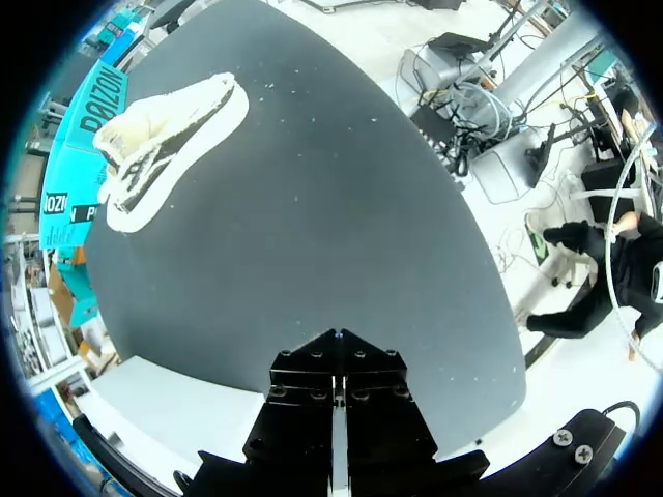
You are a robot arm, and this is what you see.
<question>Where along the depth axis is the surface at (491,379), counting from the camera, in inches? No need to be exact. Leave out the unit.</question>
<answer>8</answer>
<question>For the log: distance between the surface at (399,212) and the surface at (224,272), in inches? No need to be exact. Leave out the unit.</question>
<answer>8</answer>
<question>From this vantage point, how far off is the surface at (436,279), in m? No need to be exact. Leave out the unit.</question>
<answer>0.21</answer>
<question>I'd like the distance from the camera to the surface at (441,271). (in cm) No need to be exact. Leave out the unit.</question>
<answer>21</answer>
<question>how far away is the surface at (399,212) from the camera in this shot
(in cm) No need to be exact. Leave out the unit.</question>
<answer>20</answer>
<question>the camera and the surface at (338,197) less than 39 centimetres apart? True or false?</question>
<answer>True.</answer>
